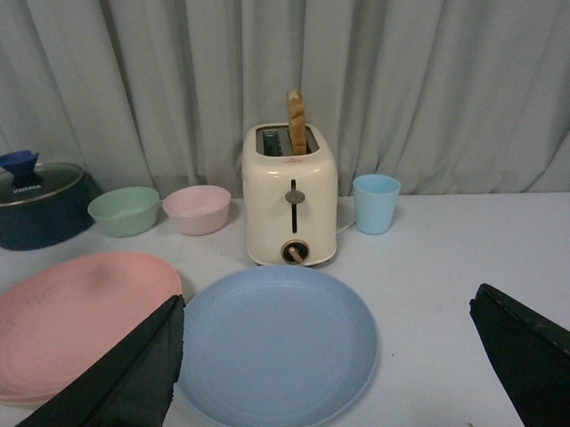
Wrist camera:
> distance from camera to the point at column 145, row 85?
~579 millimetres
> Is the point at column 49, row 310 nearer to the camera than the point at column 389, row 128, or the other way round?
the point at column 49, row 310
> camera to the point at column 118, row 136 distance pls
~620 millimetres
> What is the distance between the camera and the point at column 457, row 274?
~515 millimetres
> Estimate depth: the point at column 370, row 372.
~351 millimetres
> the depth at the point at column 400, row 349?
~400 millimetres
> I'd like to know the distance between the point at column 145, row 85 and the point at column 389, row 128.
~426 millimetres
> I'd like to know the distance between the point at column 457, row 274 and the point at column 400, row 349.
~180 millimetres
